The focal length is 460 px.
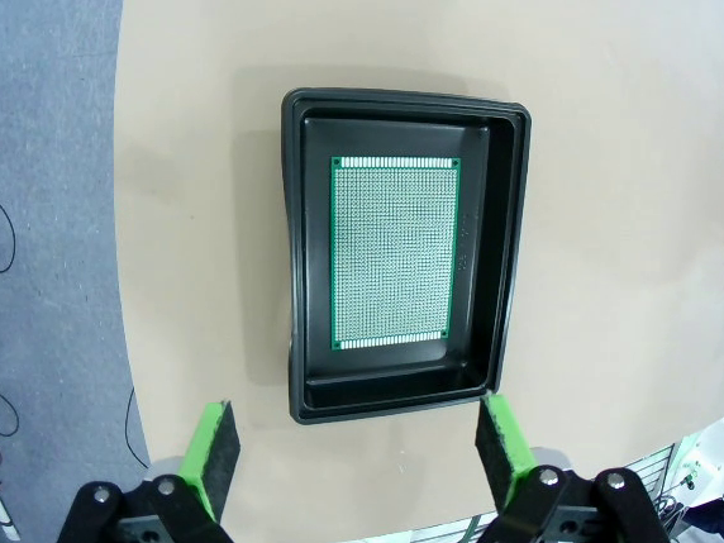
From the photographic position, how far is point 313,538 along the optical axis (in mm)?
334

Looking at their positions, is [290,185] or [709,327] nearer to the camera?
[290,185]

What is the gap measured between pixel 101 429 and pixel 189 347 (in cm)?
121.7

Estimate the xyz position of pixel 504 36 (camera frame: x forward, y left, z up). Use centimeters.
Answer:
(25.2, -9.0, 14.8)

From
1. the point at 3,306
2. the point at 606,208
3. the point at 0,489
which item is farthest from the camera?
the point at 0,489

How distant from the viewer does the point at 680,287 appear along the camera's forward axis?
367mm

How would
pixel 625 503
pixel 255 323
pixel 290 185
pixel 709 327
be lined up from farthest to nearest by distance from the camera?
pixel 709 327, pixel 255 323, pixel 290 185, pixel 625 503

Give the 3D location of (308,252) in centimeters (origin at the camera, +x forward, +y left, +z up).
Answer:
(25.7, 3.0, 1.1)

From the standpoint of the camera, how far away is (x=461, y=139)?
0.854 feet

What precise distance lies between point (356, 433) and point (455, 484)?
0.377 ft

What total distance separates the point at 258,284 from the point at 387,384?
104 mm

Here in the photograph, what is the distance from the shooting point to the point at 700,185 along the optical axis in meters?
0.339

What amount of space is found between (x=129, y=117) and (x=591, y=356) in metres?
0.382

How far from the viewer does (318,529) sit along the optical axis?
332 millimetres

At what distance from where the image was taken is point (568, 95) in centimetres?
27.6

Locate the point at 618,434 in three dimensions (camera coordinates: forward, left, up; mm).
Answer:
(405, -268, -171)

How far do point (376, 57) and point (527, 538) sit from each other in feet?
0.783

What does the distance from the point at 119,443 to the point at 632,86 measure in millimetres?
1476

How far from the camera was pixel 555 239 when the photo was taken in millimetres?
306

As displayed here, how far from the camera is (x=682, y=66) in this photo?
298 mm

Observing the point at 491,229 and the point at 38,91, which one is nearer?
the point at 491,229

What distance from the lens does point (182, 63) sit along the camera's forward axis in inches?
8.36

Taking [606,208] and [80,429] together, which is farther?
[80,429]
